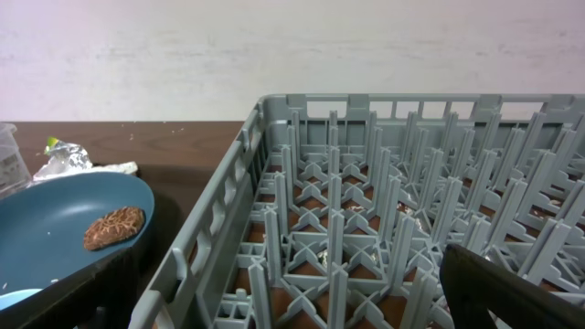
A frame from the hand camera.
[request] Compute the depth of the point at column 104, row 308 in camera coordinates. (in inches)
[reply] 3.0 inches
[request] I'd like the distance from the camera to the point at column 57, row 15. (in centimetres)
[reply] 56.0 centimetres
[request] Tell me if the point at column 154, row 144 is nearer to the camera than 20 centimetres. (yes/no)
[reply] no
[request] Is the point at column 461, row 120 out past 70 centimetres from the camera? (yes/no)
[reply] no
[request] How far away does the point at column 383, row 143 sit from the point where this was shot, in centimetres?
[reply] 46.5 centimetres
